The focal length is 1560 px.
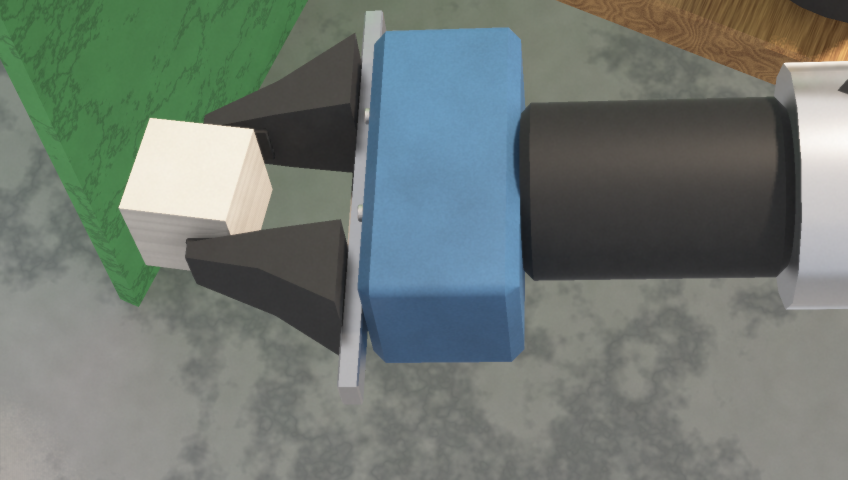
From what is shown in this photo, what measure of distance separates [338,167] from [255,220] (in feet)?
0.109

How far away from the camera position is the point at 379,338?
44.5cm

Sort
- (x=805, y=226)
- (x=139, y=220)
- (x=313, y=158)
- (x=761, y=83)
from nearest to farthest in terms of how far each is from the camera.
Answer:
(x=805, y=226) < (x=139, y=220) < (x=313, y=158) < (x=761, y=83)

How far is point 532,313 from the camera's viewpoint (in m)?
1.493

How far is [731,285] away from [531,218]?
1.102 m

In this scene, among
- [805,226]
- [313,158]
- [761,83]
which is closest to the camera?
[805,226]

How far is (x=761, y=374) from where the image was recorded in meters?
1.471

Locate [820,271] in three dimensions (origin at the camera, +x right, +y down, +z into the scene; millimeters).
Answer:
(109, 9, 427)

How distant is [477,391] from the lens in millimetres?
1463

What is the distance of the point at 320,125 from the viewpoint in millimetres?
472

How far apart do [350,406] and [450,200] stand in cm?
103.6

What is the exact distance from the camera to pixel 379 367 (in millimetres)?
1471

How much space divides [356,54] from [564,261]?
0.307 feet

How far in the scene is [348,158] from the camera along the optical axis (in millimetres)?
487

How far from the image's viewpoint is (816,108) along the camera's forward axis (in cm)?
42.5

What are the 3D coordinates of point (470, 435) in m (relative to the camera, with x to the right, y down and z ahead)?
(0.043, 0.181, 1.446)

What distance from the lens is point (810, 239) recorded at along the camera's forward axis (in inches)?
16.65

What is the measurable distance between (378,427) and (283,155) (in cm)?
98.3

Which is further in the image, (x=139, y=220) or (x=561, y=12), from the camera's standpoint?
(x=561, y=12)

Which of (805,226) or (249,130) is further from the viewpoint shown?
(249,130)

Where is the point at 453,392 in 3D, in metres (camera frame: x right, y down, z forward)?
(0.028, 0.143, 1.462)

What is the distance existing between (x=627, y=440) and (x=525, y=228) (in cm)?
103.6

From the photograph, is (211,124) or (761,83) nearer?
(211,124)
